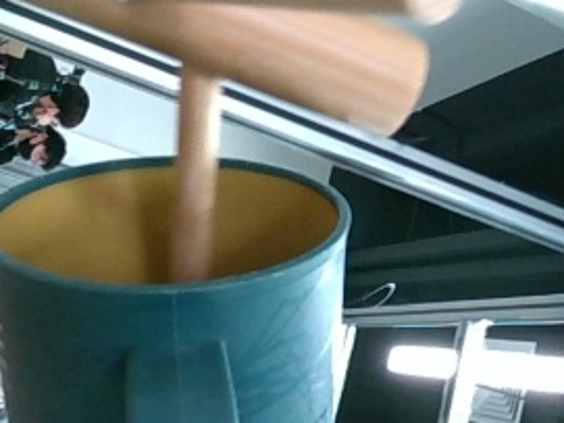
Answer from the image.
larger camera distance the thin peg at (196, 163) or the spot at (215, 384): the thin peg at (196, 163)
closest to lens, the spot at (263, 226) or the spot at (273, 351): the spot at (273, 351)
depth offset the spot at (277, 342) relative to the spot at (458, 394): -158 centimetres
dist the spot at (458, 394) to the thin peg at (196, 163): 164 centimetres
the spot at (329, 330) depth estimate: 17 centimetres
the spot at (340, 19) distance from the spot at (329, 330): 6 centimetres
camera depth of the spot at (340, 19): 17 centimetres
